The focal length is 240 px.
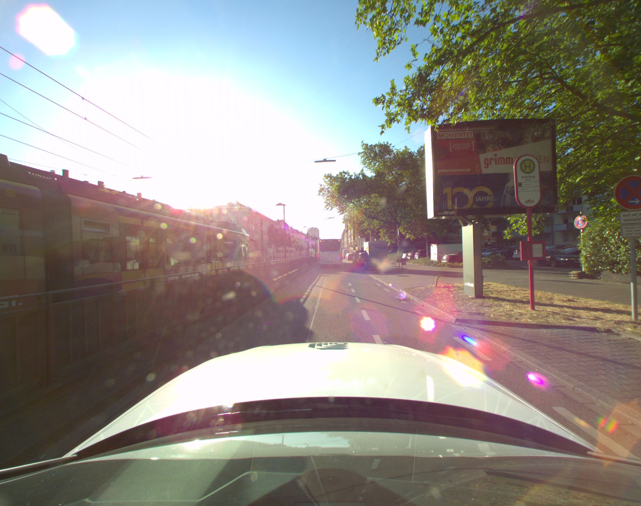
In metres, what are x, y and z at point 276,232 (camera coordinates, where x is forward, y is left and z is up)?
(51.53, 10.43, 3.95)

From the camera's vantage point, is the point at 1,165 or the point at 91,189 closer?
the point at 1,165

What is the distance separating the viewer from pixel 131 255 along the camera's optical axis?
259 inches

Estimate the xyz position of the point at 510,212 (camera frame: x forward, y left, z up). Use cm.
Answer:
(718, -556, 116)

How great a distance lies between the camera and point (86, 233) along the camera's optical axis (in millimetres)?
5423

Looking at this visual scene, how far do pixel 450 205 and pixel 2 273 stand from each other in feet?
33.1

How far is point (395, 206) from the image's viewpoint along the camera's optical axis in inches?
1296

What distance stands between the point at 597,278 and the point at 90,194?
17969 mm

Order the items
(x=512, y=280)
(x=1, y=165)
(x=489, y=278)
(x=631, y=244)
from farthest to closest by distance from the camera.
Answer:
(x=489, y=278) → (x=512, y=280) → (x=631, y=244) → (x=1, y=165)

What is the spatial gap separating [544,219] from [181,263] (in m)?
13.1

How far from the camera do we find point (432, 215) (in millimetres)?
7481

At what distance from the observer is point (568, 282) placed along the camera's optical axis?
31.7 feet

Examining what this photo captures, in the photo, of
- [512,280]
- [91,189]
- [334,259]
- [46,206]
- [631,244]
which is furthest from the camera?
[334,259]

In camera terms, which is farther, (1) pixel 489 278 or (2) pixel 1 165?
(1) pixel 489 278

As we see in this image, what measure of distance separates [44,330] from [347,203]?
3318 cm

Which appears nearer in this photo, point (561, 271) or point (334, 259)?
point (561, 271)

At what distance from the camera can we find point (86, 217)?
5.46 m

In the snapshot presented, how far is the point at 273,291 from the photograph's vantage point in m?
9.35

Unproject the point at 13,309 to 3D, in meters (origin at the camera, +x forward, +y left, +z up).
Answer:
(2.20, 2.85, -0.53)

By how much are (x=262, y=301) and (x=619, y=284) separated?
513 inches

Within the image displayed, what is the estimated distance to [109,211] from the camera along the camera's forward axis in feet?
19.8

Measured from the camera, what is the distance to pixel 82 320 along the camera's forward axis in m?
2.77

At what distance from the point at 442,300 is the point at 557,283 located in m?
6.47
